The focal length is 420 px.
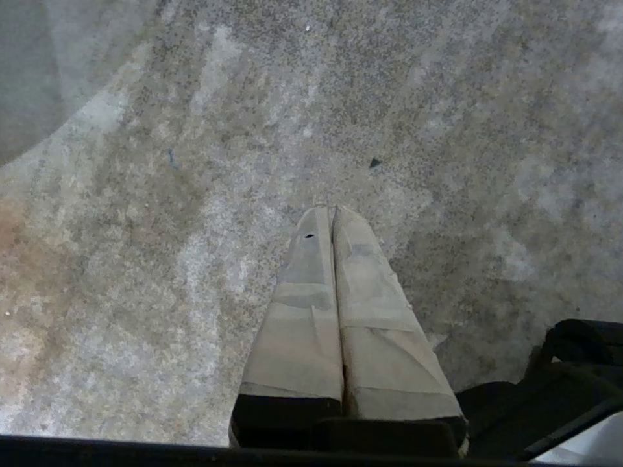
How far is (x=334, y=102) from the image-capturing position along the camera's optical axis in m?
0.51

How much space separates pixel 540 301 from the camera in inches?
21.19

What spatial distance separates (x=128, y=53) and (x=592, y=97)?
1.812 ft

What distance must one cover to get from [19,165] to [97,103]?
0.13 metres

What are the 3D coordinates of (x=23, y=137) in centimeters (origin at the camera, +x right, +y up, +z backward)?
(-35.9, 11.9, -50.2)

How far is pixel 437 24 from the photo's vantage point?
497mm

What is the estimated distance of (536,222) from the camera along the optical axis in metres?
0.53

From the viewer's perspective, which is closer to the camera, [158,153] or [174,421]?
[158,153]

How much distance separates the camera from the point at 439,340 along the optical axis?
542mm

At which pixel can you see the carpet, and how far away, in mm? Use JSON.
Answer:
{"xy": [134, 194], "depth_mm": 512}

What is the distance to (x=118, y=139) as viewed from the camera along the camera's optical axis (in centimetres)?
50.4

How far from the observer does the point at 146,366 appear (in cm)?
54.0

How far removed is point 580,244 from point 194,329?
49.5cm

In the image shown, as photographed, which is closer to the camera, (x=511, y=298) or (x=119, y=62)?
(x=119, y=62)

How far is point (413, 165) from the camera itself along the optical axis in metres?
0.52

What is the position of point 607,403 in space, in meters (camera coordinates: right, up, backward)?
(0.206, -0.118, -0.299)

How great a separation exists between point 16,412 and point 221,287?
339 mm
